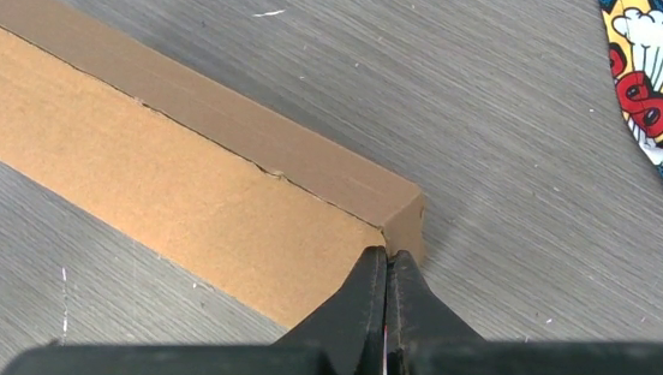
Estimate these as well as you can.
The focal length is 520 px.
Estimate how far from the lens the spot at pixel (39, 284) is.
409 millimetres

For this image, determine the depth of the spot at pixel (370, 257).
132 millimetres

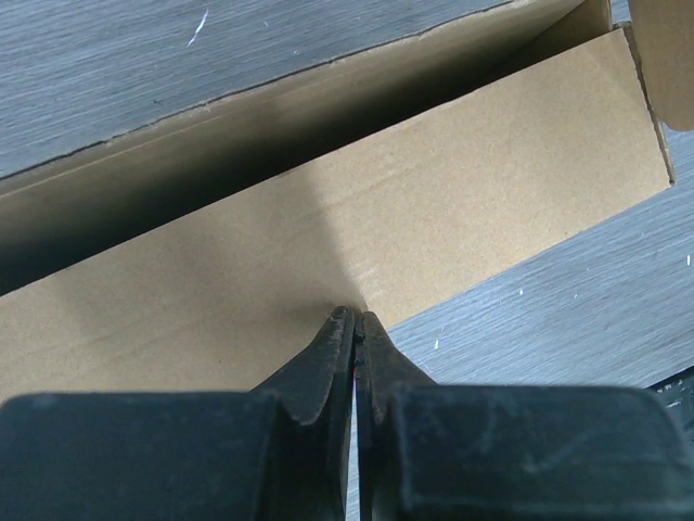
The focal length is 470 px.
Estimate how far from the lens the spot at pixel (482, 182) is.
152 millimetres

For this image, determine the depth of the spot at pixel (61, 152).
291 millimetres

